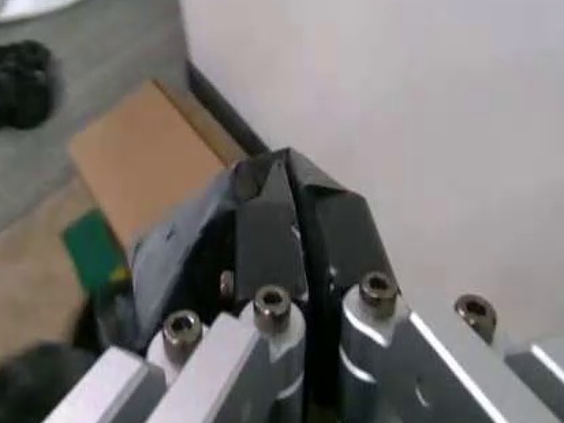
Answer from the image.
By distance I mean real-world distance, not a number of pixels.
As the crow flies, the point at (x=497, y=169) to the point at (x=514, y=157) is 2 cm.
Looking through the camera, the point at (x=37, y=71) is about 87 cm away.
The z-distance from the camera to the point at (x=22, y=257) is 70 cm.
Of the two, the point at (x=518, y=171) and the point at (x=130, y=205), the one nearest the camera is the point at (x=518, y=171).
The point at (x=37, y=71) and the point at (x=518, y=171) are 88 cm apart.
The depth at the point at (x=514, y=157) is 35 cm.
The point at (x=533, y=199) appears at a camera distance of 35 cm.
